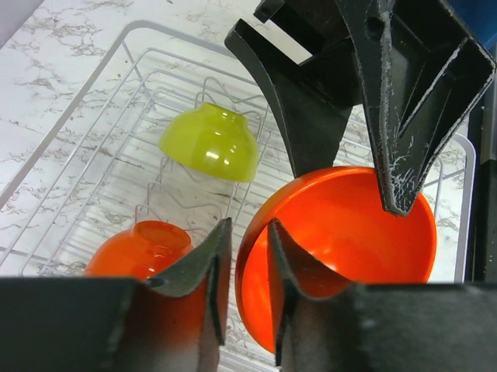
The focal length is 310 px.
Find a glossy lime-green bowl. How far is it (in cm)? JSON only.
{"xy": [210, 139], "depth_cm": 29.7}
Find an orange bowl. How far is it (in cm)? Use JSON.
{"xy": [328, 208], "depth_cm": 17.8}
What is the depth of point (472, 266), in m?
0.397
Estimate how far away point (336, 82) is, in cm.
20.1
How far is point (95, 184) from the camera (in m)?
0.382
